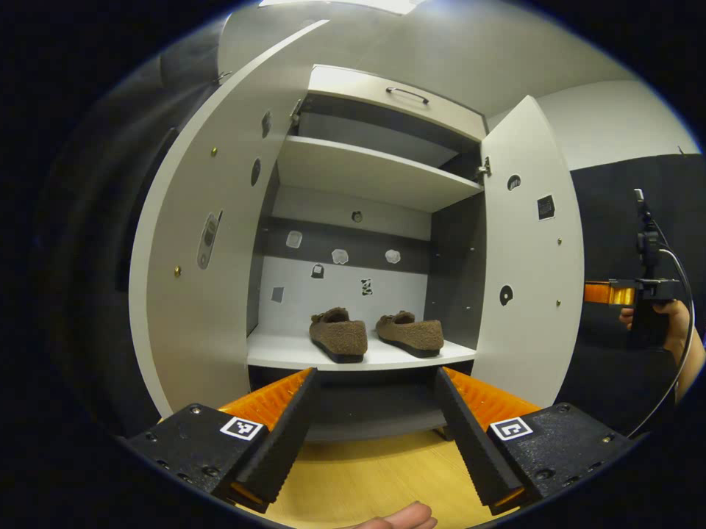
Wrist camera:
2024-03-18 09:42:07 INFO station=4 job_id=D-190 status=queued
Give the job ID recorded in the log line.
D-190

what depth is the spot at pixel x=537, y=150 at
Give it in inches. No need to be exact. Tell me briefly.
Maybe 12 in.

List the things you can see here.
An open cabinet with shelves and a drawer, a pair of brown shoes, stickers, black-and-orange gripper jaws with square markers, a handheld device with a cable, hands, and a light wooden surface.

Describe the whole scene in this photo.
A cabinet stands with both doors open, and a pair of fuzzy brown shoes rests on one of its shelves. Two black-and-orange gripper jaws reach in from the bottom of the view, above a light wooden surface. At the right, a hand holds another black-and-orange device, and part of a hand also shows at the bottom edge.

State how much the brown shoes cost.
The photo doesn't show what the shoes cost, so I can't tell.

